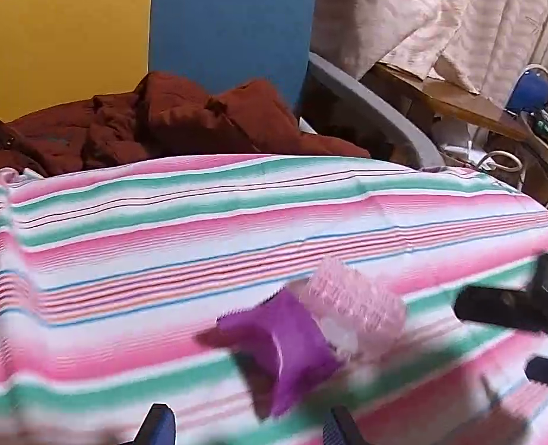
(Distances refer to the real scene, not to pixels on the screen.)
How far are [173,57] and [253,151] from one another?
48.4 cm

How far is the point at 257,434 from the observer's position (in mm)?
165

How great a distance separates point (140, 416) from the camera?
157 millimetres

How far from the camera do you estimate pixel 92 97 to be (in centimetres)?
65.0

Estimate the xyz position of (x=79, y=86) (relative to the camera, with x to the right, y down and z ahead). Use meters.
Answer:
(-0.394, -0.314, 0.663)

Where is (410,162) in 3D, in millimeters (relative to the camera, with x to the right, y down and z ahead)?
(223, -108, 574)

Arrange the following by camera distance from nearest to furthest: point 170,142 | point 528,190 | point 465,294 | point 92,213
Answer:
point 465,294 < point 92,213 < point 170,142 < point 528,190

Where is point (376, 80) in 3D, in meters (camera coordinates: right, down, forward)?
(0.261, -0.379, 0.874)

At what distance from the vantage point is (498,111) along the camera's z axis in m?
1.021

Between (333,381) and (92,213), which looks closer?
(333,381)

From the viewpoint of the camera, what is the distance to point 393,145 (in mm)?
616

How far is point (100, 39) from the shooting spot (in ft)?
2.080

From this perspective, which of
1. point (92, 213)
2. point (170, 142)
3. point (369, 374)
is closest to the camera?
point (369, 374)

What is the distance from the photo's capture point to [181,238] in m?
0.261

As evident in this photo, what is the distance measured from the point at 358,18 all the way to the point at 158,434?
94.7cm

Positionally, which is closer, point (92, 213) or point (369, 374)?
point (369, 374)

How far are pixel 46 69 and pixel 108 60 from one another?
0.439 ft

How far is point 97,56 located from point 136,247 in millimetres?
613

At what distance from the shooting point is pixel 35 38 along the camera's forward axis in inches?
22.52

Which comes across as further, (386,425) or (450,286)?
(450,286)

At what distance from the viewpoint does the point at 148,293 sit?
21.7 cm

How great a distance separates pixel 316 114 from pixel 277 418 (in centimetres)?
91.5

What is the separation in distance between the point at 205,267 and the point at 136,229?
0.208 feet
